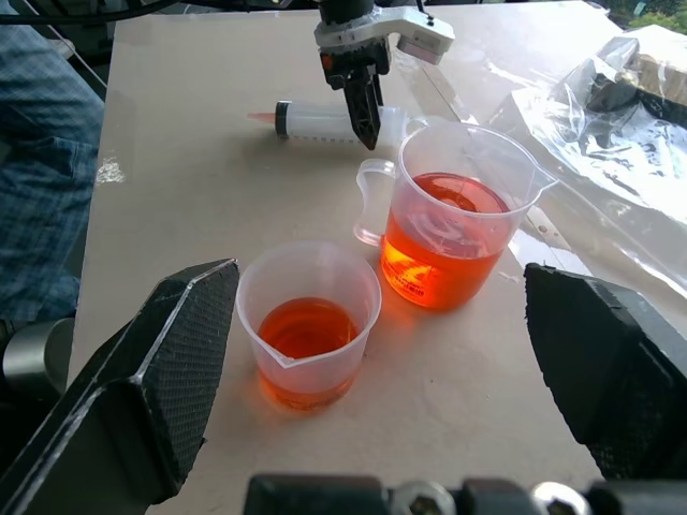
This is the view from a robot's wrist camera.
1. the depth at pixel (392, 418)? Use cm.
Around 26.6 cm.
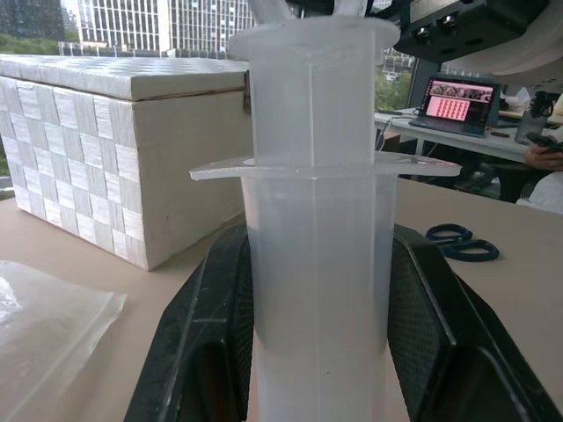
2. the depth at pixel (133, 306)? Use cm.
Around 28.6 cm.
